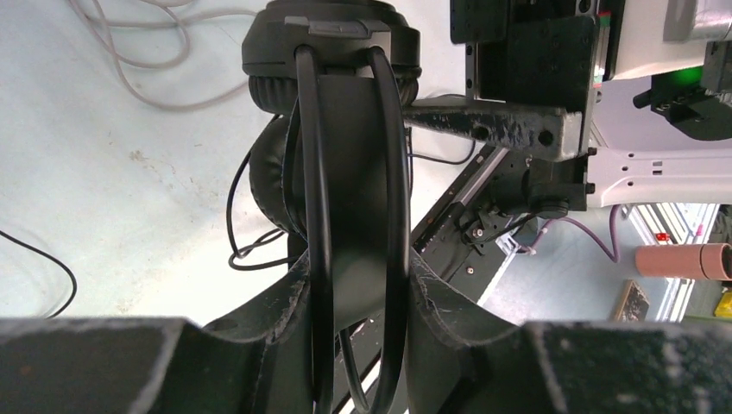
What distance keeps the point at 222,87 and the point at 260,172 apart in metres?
0.20

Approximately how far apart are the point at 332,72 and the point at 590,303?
0.70 m

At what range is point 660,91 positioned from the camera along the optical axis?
0.773 ft

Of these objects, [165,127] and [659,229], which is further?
[659,229]

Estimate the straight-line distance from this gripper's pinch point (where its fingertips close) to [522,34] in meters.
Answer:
0.14

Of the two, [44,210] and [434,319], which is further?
[44,210]

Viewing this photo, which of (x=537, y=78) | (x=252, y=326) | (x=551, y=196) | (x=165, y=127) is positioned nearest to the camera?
(x=252, y=326)

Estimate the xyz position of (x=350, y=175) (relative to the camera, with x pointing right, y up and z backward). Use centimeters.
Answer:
(-0.6, 1.1, -12.3)

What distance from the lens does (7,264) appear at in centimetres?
30.1

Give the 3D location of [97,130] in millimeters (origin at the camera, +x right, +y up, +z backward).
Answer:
(-252, 72, -342)

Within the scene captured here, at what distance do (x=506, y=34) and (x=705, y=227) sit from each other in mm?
1070

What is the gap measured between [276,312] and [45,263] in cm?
34.6

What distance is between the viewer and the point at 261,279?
397 millimetres

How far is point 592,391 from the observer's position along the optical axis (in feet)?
0.10

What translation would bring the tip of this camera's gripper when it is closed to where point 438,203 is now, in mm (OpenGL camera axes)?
(101, 24, -375)

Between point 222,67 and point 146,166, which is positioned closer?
point 146,166

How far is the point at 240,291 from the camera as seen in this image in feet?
1.26

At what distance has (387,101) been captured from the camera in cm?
12.2

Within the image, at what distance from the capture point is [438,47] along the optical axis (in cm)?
56.2

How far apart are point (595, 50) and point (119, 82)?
0.40 meters

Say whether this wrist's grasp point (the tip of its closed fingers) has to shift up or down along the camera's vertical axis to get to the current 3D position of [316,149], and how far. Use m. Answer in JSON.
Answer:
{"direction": "up", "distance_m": 0.035}

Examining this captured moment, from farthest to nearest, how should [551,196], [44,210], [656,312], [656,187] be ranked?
[656,312], [551,196], [656,187], [44,210]

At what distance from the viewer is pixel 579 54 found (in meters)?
0.16

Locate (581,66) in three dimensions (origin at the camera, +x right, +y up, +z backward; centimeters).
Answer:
(9.3, 6.1, -16.0)

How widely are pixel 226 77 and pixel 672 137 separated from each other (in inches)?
20.50

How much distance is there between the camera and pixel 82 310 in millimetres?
320

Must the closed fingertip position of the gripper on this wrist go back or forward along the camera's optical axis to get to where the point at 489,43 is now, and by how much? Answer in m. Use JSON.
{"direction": "forward", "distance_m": 0.065}
